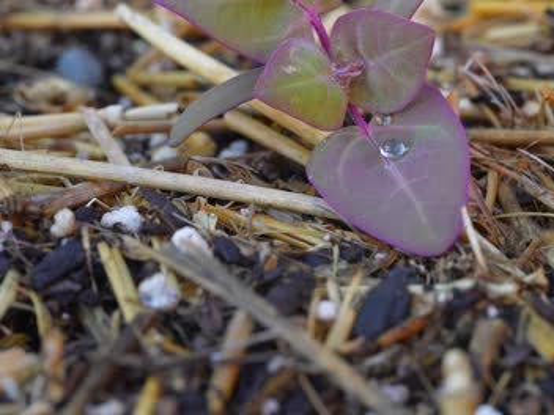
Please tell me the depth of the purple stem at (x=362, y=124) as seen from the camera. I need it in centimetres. ~23.3 cm
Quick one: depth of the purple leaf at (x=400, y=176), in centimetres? ~22.4 cm
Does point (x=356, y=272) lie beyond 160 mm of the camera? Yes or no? yes
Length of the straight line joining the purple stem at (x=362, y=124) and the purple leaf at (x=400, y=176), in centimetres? ~1.4 cm
